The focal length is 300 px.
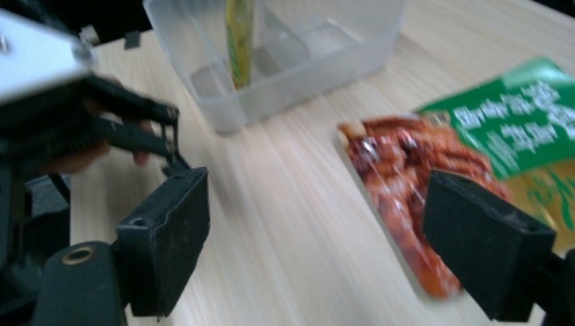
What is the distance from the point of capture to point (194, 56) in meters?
0.35

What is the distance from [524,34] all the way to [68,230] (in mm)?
571

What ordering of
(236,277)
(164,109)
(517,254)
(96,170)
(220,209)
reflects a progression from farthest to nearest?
(96,170), (220,209), (236,277), (164,109), (517,254)

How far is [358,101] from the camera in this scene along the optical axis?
308 mm

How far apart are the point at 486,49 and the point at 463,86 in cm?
7.8

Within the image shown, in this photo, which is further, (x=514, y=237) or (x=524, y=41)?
(x=524, y=41)

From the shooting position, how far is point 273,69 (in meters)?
0.35

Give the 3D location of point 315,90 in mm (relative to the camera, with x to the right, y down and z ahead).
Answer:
(29, -76, 307)

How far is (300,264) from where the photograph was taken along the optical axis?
213mm

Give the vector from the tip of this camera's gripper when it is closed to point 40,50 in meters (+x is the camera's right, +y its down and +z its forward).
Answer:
(-0.105, -0.050, 0.002)

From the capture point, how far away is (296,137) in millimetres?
286

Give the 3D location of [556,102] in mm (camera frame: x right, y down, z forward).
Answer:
(247, -55, 269)

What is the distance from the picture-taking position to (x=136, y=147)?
18.1 cm

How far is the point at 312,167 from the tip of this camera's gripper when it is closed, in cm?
15.1

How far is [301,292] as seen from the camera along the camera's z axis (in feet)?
0.66

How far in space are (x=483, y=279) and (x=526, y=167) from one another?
215 millimetres

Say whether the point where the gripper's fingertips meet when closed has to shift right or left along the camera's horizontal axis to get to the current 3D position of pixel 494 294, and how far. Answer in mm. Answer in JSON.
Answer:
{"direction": "right", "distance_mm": 40}

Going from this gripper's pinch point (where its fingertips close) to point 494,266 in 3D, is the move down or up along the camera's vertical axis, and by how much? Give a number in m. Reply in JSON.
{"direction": "down", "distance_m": 0.018}

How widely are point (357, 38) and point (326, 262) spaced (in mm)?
287

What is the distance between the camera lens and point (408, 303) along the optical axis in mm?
191

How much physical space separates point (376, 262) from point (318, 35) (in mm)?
299

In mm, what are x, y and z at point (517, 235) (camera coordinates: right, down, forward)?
(50, 16, 63)

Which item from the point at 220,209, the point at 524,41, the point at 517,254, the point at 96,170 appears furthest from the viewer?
the point at 524,41

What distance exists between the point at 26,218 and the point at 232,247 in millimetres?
124

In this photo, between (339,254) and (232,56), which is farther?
(232,56)

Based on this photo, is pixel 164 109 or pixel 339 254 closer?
pixel 164 109

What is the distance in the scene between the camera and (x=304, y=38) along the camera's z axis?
38.7 centimetres
